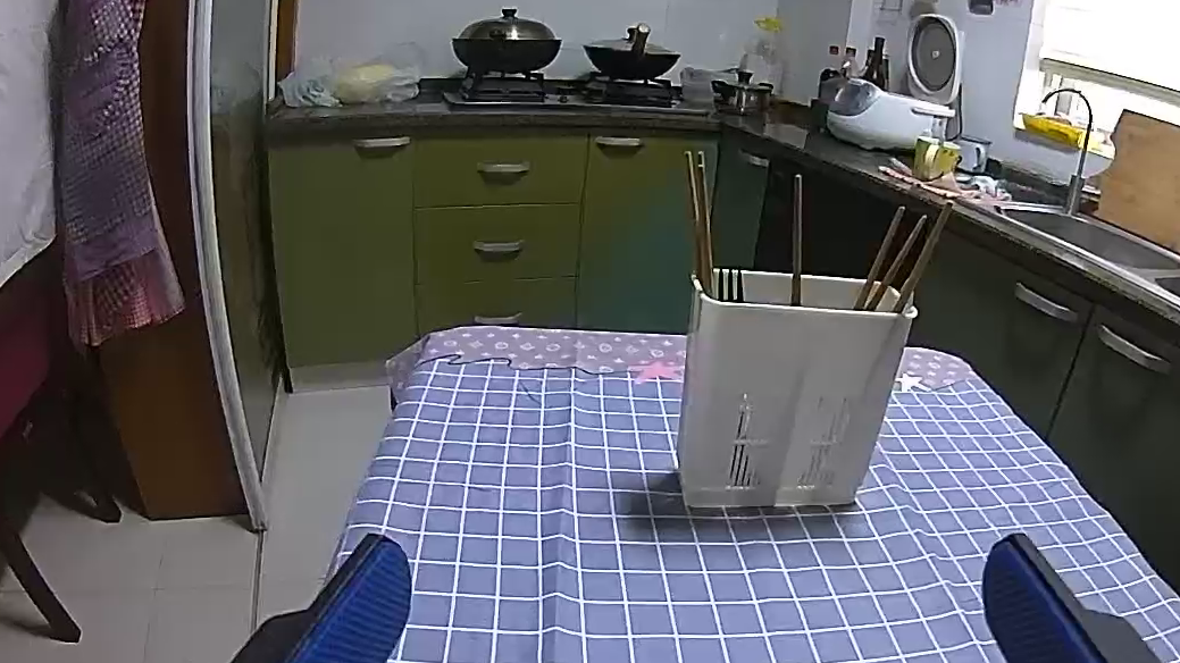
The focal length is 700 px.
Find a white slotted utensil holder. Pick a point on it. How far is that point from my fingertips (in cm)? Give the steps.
Where the fingertips would meet: at (692, 532), depth ≈ 13.1 cm
White slotted utensil holder: at (787, 391), depth ≈ 45.5 cm
Forward = object depth - fingertip depth = 45.5 - 13.1 = 32.4 cm
Right of the fingertips ≈ 6.1 cm
Down from the fingertips ≈ -0.8 cm
Distance = √(forward² + right² + down²) = √(32.4² + 6.1² + (-0.8)²) = 33.0 cm
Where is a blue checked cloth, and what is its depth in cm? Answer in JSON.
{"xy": [702, 652], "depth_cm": 37.1}
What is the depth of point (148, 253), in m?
0.985
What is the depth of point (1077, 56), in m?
1.516
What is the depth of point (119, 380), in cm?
108.5
